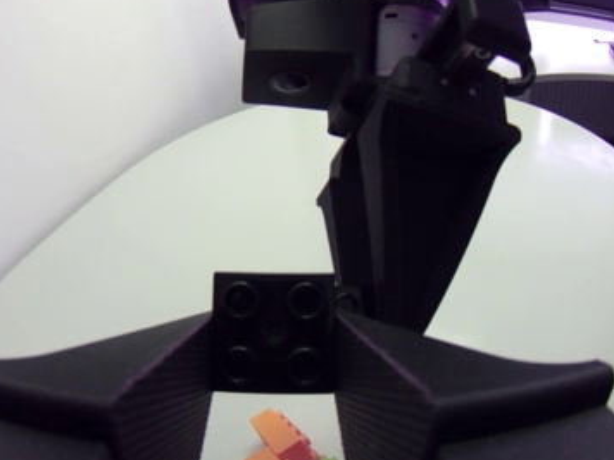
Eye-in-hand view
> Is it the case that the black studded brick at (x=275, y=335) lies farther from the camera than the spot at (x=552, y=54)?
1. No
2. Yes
1. No
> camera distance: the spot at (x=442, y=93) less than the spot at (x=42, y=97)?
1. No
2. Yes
2. Yes
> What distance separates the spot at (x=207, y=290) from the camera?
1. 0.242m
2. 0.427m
2. 0.427m
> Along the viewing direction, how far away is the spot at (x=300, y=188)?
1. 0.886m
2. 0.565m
2. 0.565m
